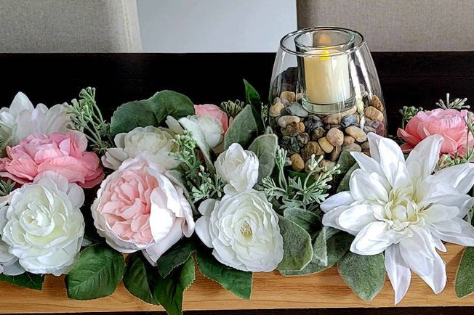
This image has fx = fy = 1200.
**Distance of the point at (296, 307) from the lens?
(1) 121.6cm
(2) 57.0cm**
1

**From this vantage point, how far off is the wooden box planter?
(1) 75.4cm
(2) 121.0cm
(3) 29.3cm
(4) 47.0cm**
2

**distance from camera to the floral centerpiece arrangement?
(1) 227.5cm
(2) 115.7cm**
2

